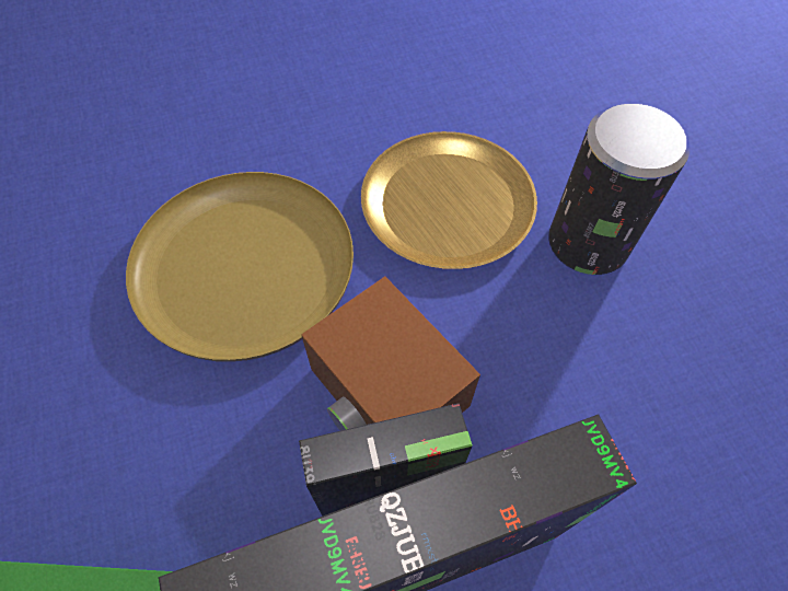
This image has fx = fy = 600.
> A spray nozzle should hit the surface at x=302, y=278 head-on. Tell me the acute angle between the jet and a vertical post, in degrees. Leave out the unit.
0
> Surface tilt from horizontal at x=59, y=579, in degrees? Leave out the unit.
0
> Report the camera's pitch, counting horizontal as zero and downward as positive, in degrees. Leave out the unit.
60
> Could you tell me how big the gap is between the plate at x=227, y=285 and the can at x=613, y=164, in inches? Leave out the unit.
6.3
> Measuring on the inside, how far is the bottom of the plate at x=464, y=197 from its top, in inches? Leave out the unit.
0.4
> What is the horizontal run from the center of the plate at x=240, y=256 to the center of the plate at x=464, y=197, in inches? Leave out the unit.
7.0
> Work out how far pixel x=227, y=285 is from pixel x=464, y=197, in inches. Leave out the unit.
8.3
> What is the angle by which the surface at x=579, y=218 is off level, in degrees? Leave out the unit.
90
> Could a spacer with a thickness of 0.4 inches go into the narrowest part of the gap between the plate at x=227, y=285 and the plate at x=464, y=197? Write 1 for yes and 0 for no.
1
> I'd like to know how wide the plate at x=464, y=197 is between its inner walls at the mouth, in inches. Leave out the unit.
5.6
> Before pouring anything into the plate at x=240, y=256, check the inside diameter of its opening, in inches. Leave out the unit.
6.8
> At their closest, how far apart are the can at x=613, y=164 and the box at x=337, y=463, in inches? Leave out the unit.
7.4
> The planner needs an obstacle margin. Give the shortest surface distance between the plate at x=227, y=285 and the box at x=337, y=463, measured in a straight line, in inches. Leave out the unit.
4.0
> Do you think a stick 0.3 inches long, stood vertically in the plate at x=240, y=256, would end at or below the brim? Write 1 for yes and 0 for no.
1
